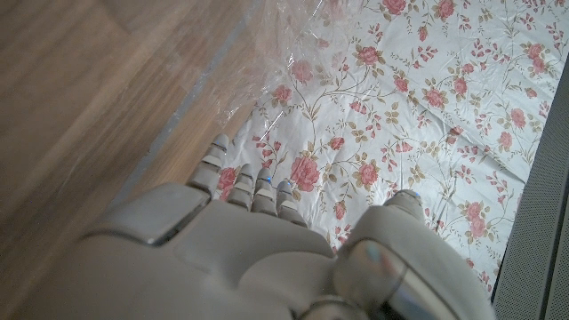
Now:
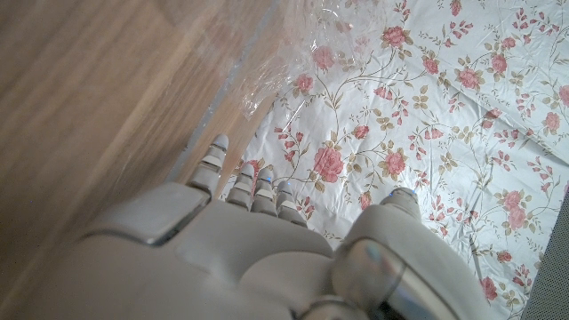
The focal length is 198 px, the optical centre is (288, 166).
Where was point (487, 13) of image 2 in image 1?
[449, 41]
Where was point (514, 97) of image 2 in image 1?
[473, 116]
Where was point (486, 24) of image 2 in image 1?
[449, 50]
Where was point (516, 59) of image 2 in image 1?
[475, 83]
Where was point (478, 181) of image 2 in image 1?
[444, 193]
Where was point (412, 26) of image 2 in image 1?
[384, 47]
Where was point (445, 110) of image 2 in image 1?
[414, 126]
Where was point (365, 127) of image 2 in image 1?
[341, 139]
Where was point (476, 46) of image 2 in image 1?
[441, 69]
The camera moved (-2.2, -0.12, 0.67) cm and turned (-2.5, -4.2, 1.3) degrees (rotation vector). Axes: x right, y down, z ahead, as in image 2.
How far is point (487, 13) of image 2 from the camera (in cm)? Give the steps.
Same point in image 1: (449, 41)
Lens distortion: small, but non-square pixels can throw off triangulation
Estimated depth ≈ 58.6 cm
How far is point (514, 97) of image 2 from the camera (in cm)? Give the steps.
Same point in image 1: (473, 116)
Lens distortion: small
With the camera's turn undone = (473, 116) rotated by (2.5, 4.2, -1.3) degrees = (504, 98)
Parallax in x = 504 - 514 = -10 px
Pixels from centre = 504 - 288 = 216 px
Depth = (focal length · move right - pixels from centre · move ahead) / parallax = (198 · (-2.2) - 216 · 0.67) / (-10) = (-435.6 - 144.72) / (-10) = -580.32 / (-10) = 58.0 cm
